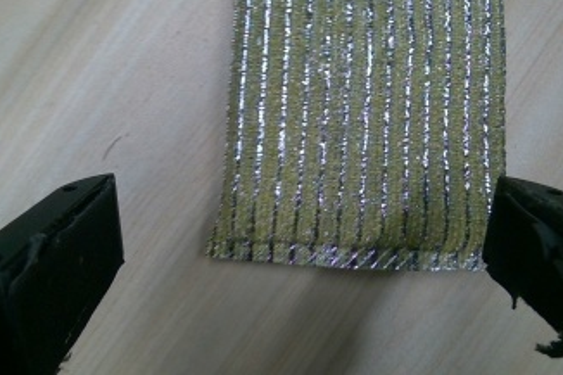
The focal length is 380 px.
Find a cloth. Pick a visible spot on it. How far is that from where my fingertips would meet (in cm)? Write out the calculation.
Where the fingertips would meet: at (299, 192), depth ≈ 11.4 cm
Cloth: at (363, 116), depth ≈ 12.8 cm
Forward = object depth - fingertip depth = 12.8 - 11.4 = 1.4 cm
Right of the fingertips ≈ 2.3 cm
Down from the fingertips ≈ -2.5 cm
Total distance = sqrt(forward^2 + right^2 + down^2) = sqrt(1.4^2 + 2.3^2 + (-2.5)^2) = 3.7 cm
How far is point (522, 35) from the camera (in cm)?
13.3
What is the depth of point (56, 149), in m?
0.128
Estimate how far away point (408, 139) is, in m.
0.127
